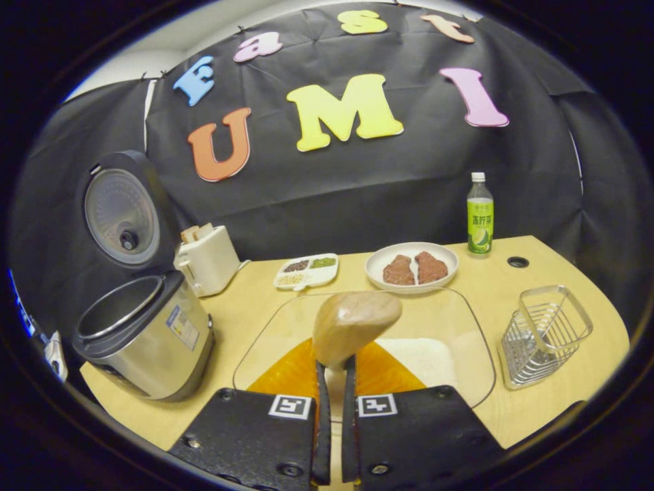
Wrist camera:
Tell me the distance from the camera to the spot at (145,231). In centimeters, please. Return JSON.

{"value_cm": 27}

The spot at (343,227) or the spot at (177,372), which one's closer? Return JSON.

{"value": "spot at (177,372)"}

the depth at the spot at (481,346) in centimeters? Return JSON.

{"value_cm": 21}

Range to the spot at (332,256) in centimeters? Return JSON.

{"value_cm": 63}

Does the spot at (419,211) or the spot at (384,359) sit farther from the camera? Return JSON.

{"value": "spot at (419,211)"}

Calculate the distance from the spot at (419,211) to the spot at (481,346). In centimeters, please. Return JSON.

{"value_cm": 53}

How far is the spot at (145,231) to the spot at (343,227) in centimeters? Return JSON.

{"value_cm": 58}

